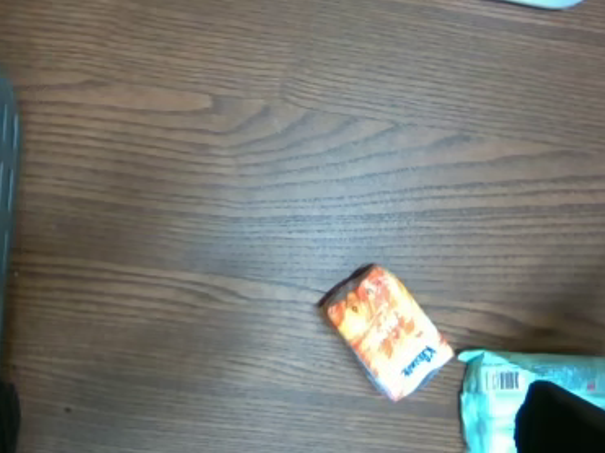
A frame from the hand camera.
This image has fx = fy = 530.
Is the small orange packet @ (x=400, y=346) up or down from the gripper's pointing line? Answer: It's down in the gripper's frame.
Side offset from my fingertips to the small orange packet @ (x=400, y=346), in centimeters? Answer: That's 8.8cm right.
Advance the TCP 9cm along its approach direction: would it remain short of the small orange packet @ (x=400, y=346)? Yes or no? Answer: yes
